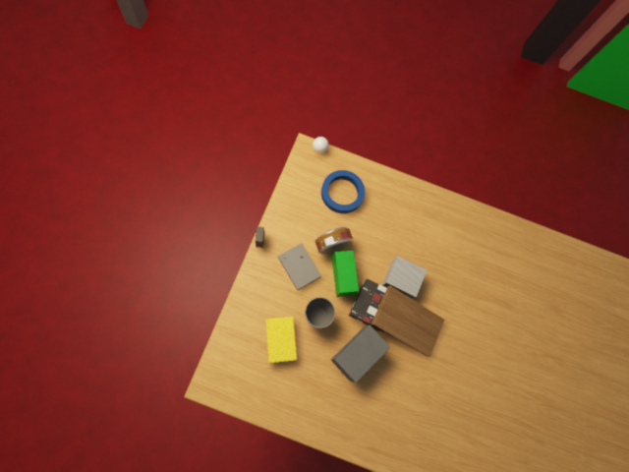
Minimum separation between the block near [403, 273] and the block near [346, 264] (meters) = 0.067 m
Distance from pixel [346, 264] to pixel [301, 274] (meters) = 0.109 m
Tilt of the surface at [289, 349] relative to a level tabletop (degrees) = 0°
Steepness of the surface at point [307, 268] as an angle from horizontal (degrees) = 0°
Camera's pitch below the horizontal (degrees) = 73°
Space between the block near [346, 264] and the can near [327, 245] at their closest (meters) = 0.011 m
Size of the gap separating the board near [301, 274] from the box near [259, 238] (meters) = 0.041 m
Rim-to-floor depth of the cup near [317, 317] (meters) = 0.065 m
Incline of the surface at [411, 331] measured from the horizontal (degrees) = 18°
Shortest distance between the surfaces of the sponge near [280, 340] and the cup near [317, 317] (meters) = 0.026 m
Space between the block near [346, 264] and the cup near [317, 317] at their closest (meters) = 0.029 m
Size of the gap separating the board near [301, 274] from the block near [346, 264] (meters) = 0.030 m
